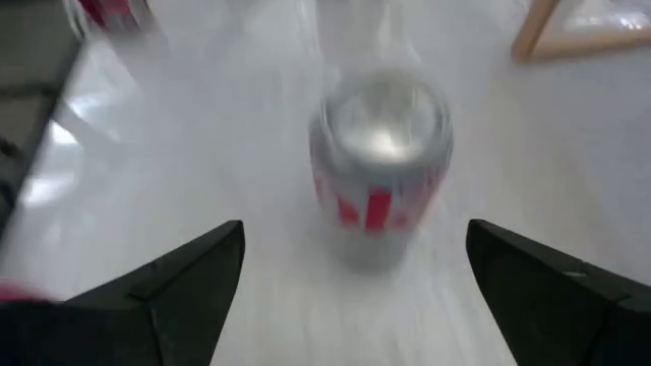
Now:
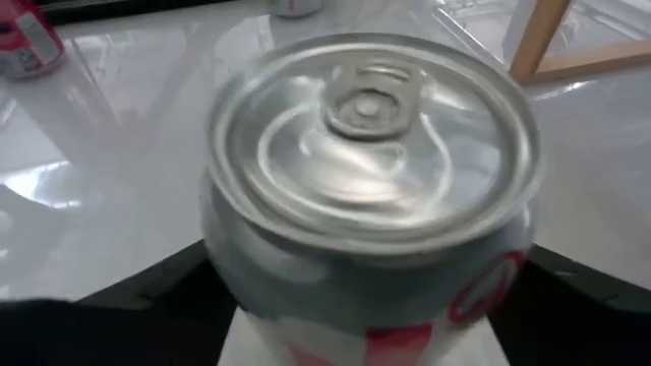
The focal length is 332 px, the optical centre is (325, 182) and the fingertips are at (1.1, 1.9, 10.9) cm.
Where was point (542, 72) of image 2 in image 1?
[538, 52]
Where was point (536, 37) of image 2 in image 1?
[533, 25]
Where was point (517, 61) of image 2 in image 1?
[517, 42]
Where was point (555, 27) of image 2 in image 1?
[547, 18]
